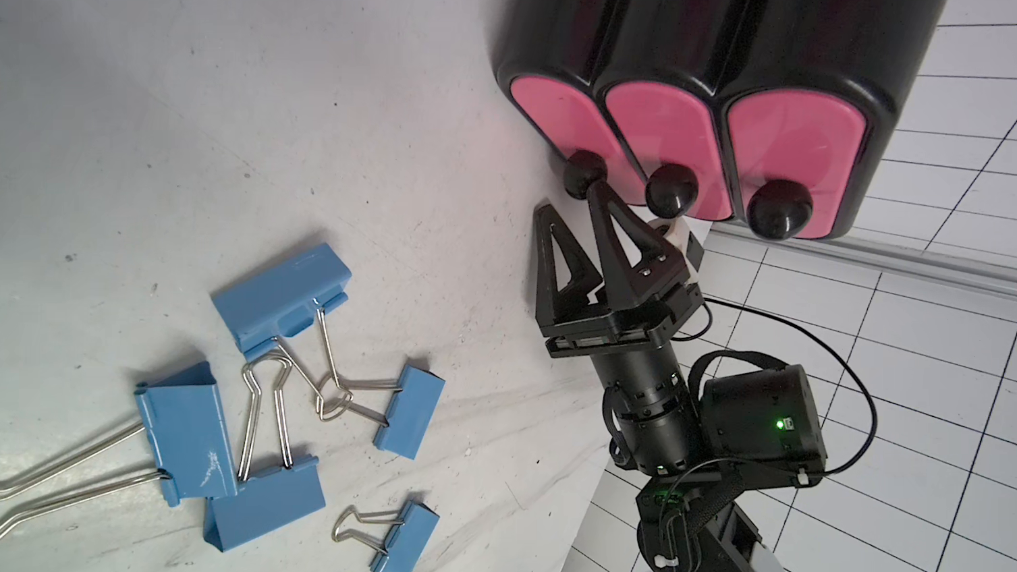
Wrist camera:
If the picture were flipped upside down, would the small blue clip at pixel (268, 305) be above the boxy blue clip at pixel (412, 527)?
No.
Treating the picture as a map oriented with north at the top, which is further south: the small blue clip at pixel (268, 305) or the boxy blue clip at pixel (412, 527)?
The boxy blue clip.
Would you be wrong to say the small blue clip at pixel (268, 305) is in neither the centre nor the left of the picture?
Yes.
To set a cup down right next to the small blue clip at pixel (268, 305), which side of the image should it go on, right or left?
Left.
